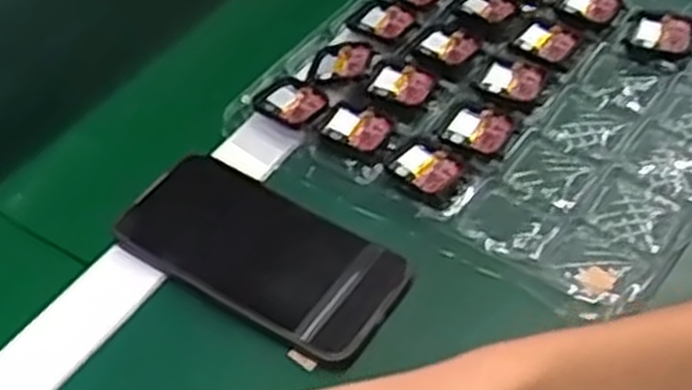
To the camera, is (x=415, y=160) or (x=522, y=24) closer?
(x=415, y=160)

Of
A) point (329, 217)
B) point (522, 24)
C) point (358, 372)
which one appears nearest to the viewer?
point (358, 372)

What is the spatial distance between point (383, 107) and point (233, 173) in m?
0.104

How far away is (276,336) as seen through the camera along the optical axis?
504 mm

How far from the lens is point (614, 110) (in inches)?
23.49

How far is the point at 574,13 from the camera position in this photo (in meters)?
0.643

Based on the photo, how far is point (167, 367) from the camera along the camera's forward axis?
501 millimetres

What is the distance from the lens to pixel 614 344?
16.17 inches

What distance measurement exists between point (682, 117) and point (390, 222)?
0.653ft

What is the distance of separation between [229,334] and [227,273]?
34 millimetres

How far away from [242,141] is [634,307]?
256 millimetres

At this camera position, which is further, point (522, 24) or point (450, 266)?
point (522, 24)

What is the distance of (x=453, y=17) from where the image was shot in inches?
25.68

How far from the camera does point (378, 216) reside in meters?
0.559

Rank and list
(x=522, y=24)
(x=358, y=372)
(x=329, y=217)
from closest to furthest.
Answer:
(x=358, y=372), (x=329, y=217), (x=522, y=24)

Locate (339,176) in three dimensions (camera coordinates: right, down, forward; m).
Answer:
(-0.004, -0.011, 0.576)

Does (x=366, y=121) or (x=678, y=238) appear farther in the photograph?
(x=366, y=121)

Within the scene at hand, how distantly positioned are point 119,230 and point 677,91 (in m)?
0.356

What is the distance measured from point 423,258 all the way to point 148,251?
0.505 ft

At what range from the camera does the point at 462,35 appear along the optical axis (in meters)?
0.635

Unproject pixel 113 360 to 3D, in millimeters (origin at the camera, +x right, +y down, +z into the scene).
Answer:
(-121, 86, 503)

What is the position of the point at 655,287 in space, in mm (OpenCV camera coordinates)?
(167, 50, 508)

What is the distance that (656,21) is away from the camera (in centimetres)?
62.5
